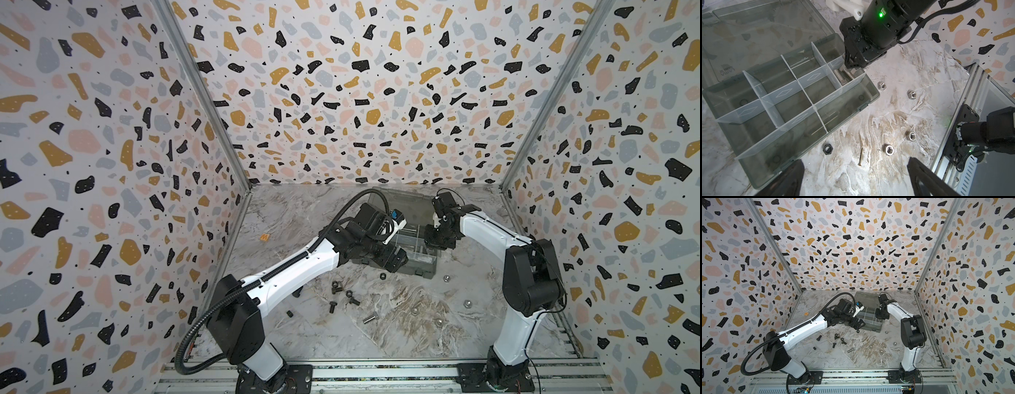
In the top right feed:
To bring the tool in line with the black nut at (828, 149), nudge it left.
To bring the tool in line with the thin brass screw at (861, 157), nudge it right.
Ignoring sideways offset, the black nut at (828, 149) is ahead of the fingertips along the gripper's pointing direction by 5.2in.
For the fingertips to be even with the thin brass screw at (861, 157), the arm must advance 5.1in.
